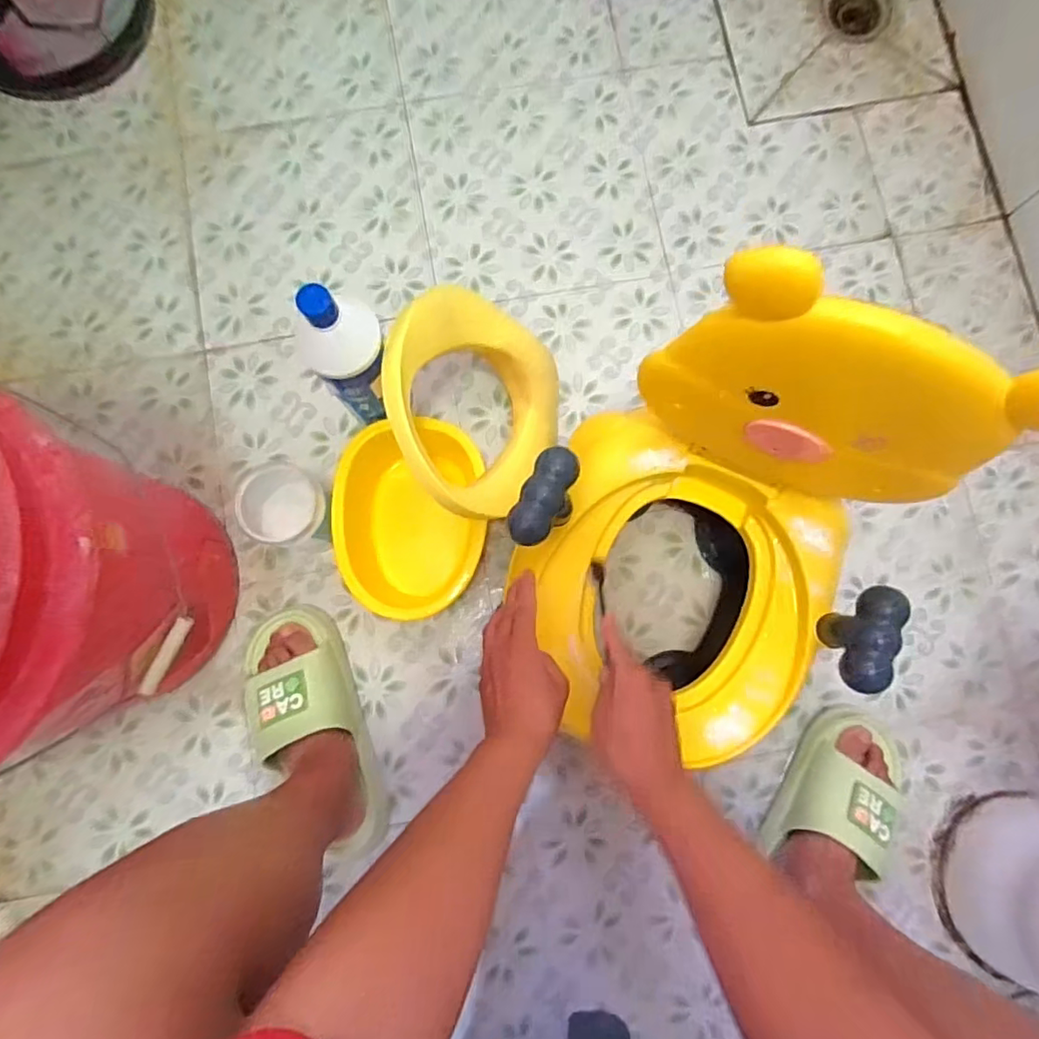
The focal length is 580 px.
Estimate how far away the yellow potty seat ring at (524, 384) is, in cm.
59.5
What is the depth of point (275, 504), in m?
0.60
